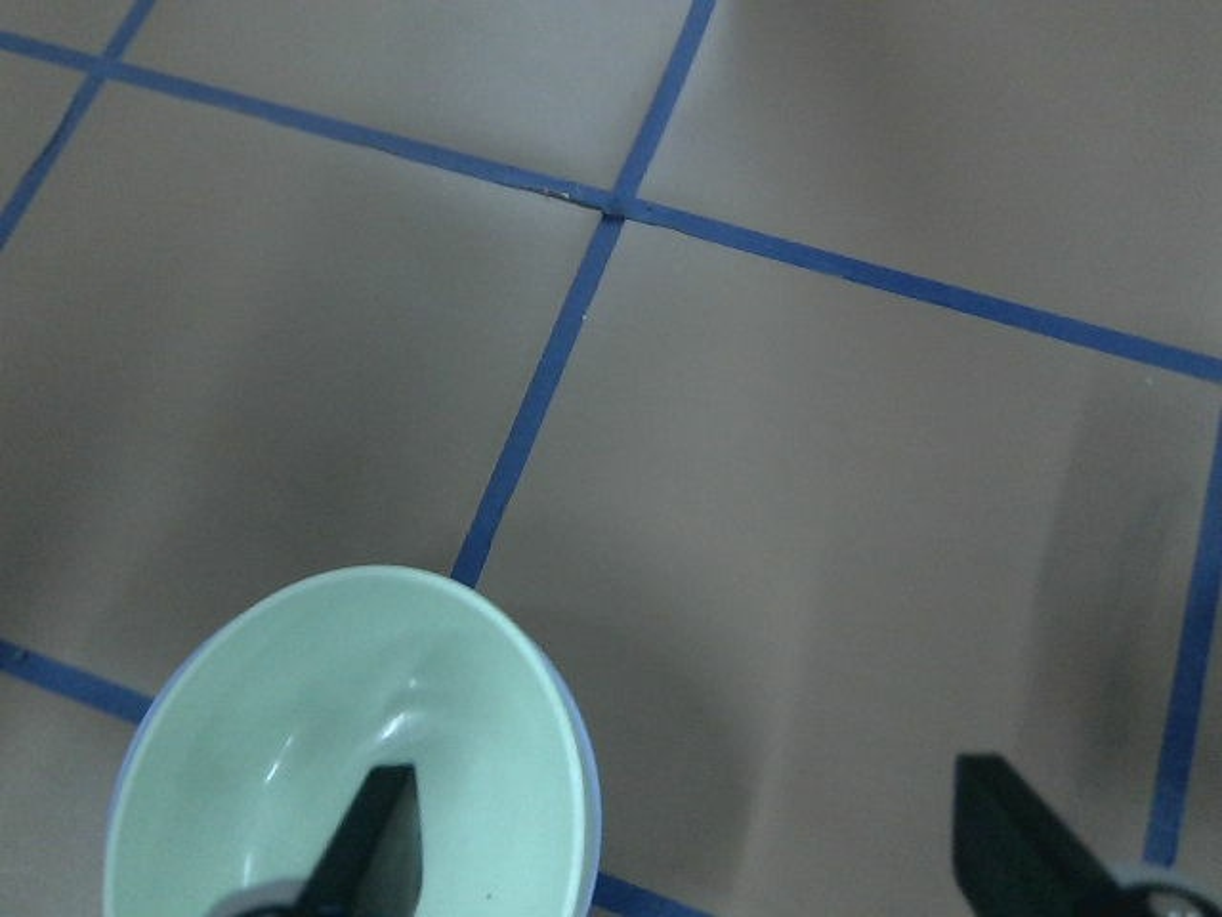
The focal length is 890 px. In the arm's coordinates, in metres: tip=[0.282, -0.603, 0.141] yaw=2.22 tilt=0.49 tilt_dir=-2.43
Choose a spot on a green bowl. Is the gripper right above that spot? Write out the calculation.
Green bowl: at (367, 667)
Going straight down, the gripper lands at: (670, 791)
Error right in the image ≈ -0.096 m
Error up in the image ≈ 0.038 m
Image right, in the arm's axes = (cos(yaw), sin(yaw)) = (cos(2.22), sin(2.22)) = (-0.605, 0.797)
Image up, in the arm's axes = (-sin(yaw), cos(yaw)) = (-0.797, -0.605)
Move = error right × image right + error up × image up = -0.096 × (-0.605, 0.797) + 0.038 × (-0.797, -0.605) = (0.028, -0.100) m
New position = tip + move = (0.282, -0.603) + (0.028, -0.100) = (0.310, -0.703) m
Distance to move = √(0.028² + (-0.100)²) = 0.104 m
Lined up (within 0.02 m)? 0.104 ≥ 0.02, so no
